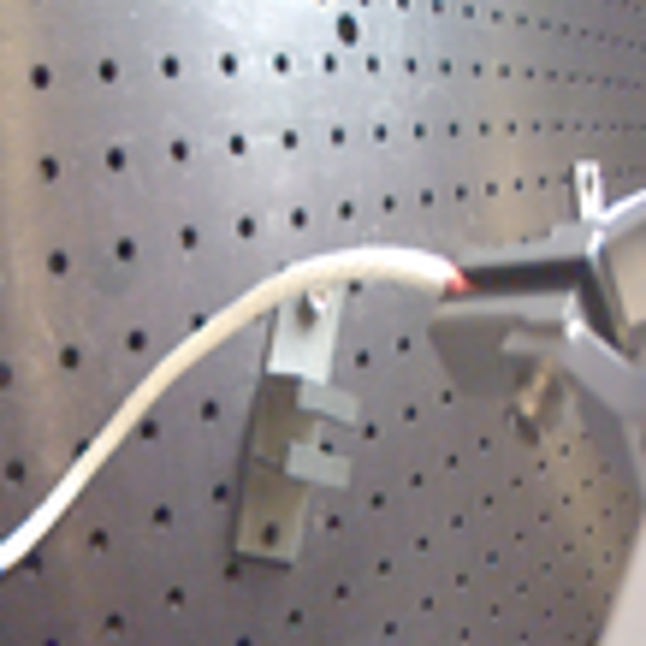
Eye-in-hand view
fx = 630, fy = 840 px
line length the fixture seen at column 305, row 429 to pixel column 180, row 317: 2.3 inches.
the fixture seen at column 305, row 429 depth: 9.6 inches.
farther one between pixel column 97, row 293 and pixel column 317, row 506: Pixel column 317, row 506.
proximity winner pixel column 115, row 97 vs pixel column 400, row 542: Pixel column 115, row 97.
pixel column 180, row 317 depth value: 8.9 inches.
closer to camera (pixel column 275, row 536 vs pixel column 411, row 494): Pixel column 275, row 536.
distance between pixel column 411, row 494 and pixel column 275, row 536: 3.0 inches.
